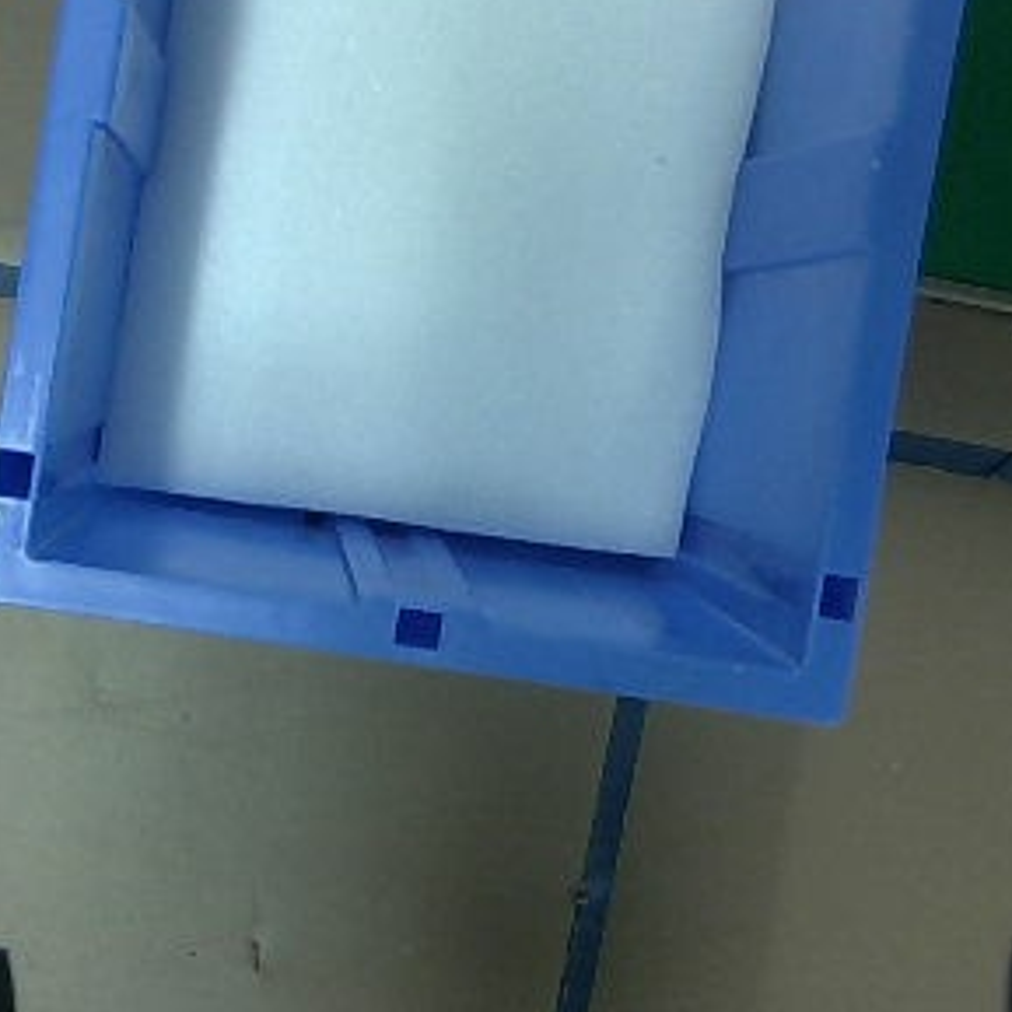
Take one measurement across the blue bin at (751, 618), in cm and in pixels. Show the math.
Physical size ≈ 19.6 cm
Edges: (62, 25), (932, 151)
Apparent size = √((932 - 62)² + (151 - 25)²) = 879 px
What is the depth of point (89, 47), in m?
0.352
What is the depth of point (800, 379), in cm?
39.6
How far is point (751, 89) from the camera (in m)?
0.463
